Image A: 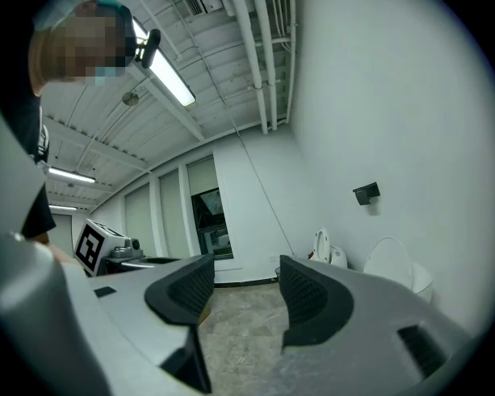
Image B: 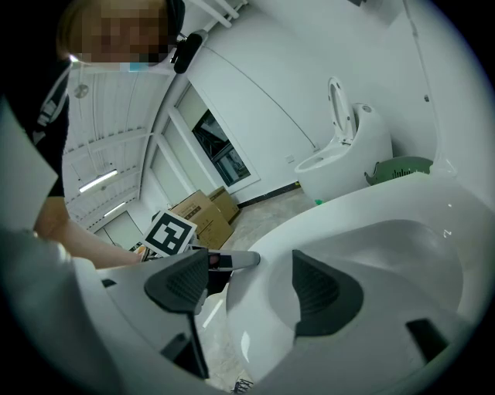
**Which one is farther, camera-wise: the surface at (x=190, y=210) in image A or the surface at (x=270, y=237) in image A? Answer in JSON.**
{"estimate": "surface at (x=190, y=210) in image A"}

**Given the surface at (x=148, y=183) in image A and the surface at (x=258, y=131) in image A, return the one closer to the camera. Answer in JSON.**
{"estimate": "surface at (x=258, y=131) in image A"}

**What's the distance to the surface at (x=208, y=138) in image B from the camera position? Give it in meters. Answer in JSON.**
{"estimate_m": 2.07}

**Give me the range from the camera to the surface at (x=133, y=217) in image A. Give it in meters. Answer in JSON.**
{"estimate_m": 2.75}

